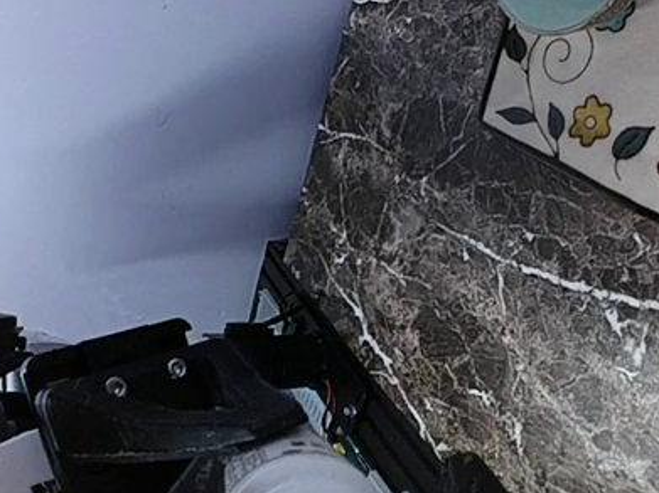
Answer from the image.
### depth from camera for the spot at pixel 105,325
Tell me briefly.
In this image, the depth of the spot at pixel 105,325 is roughly 758 mm.

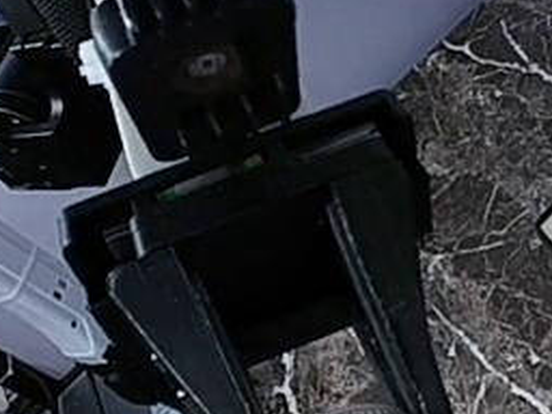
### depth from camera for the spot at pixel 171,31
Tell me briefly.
In this image, the depth of the spot at pixel 171,31 is roughly 122 mm.

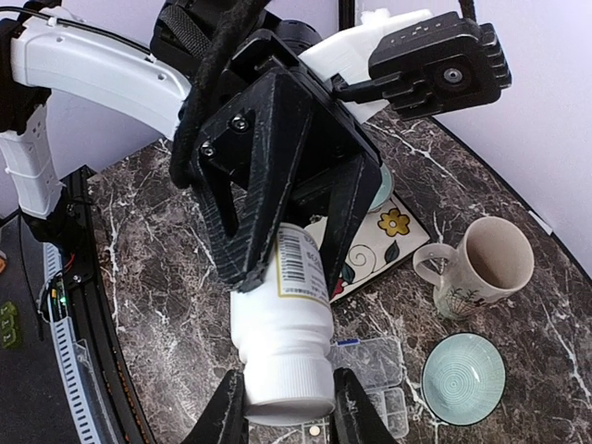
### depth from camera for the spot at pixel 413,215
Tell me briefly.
In this image, the depth of the spot at pixel 413,215 is roughly 463 mm.

